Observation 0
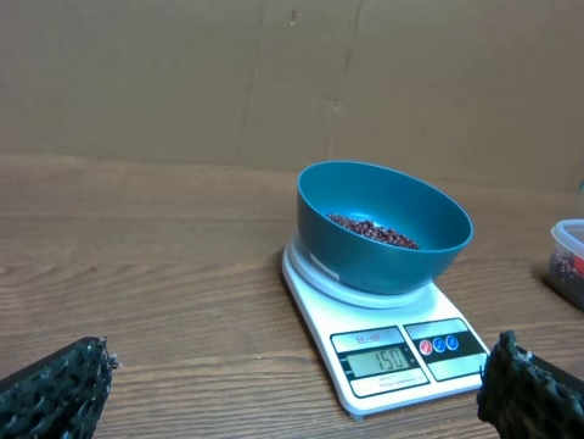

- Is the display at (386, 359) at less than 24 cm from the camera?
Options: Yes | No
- No
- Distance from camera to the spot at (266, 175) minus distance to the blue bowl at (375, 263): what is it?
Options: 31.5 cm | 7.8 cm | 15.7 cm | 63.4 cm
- 31.5 cm
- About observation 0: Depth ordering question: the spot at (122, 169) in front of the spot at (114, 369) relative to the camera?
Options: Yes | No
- No
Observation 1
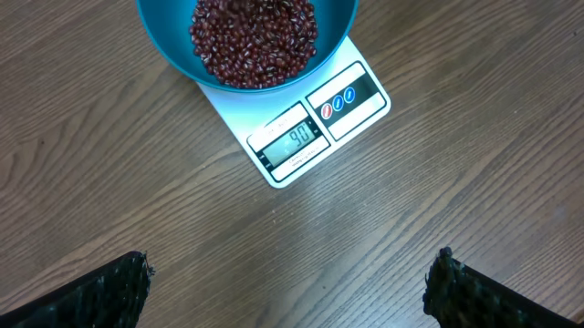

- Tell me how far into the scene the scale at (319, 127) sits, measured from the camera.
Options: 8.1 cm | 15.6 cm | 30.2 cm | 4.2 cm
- 30.2 cm
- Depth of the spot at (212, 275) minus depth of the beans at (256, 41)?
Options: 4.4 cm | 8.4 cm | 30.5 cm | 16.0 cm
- 4.4 cm
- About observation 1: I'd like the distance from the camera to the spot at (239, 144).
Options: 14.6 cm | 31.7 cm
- 31.7 cm
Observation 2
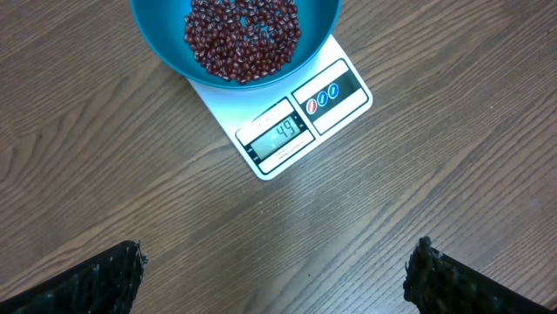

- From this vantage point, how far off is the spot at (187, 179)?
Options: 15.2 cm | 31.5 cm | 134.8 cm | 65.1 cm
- 31.5 cm
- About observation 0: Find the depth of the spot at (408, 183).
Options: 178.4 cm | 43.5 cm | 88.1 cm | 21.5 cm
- 43.5 cm
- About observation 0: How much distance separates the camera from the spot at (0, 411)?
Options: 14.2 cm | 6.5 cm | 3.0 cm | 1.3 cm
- 6.5 cm
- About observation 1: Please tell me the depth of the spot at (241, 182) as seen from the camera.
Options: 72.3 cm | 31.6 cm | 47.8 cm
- 31.6 cm
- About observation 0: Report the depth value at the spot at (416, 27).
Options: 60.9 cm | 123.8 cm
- 60.9 cm
